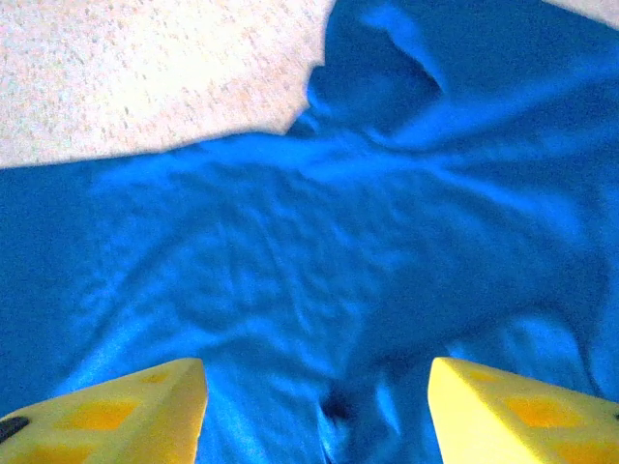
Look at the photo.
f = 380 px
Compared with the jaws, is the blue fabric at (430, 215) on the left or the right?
right

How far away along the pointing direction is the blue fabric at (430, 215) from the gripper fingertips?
15.0 centimetres

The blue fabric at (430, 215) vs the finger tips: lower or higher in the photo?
higher

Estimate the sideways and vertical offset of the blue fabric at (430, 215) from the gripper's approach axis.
7.3 centimetres to the right; 2.1 centimetres down

